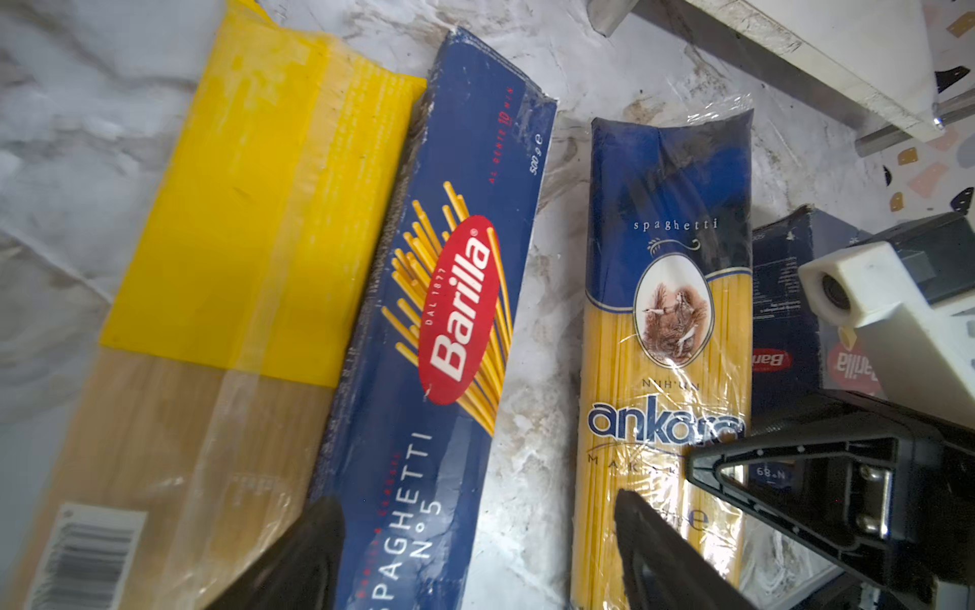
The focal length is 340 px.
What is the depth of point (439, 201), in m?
0.159
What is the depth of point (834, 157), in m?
0.419
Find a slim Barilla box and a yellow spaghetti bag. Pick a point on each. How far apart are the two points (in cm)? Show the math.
Slim Barilla box: at (401, 466), depth ≈ 14.0 cm
Yellow spaghetti bag: at (668, 274), depth ≈ 19.1 cm
Offset in the image plane ≈ 15.9 cm
Depth offset = 19.1 − 14.0 = 5.1 cm
Distance = √(offset in the image plane² + depth offset²) = √(15.9² + 5.1²) = 16.7 cm
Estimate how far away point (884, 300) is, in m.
0.146
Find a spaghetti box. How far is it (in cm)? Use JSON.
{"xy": [800, 357], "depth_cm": 22.6}
